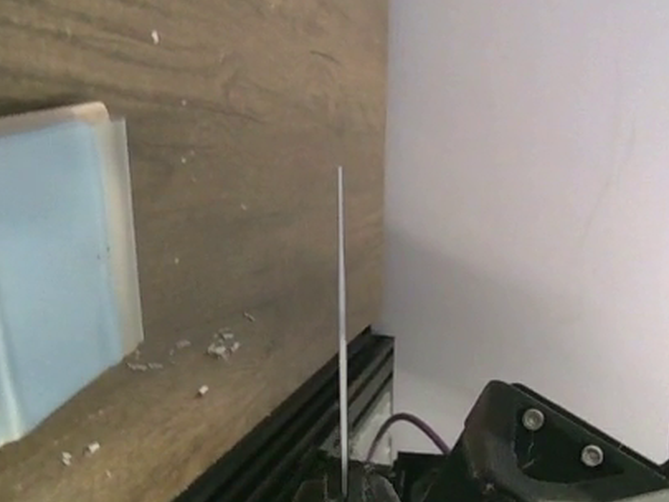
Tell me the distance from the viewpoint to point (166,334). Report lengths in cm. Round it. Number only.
31
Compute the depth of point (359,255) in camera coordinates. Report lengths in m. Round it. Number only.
0.63
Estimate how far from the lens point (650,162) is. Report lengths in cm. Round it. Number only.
68
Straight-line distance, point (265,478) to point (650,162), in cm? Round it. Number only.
51
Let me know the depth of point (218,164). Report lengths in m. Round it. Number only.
0.36
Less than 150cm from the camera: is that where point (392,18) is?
yes
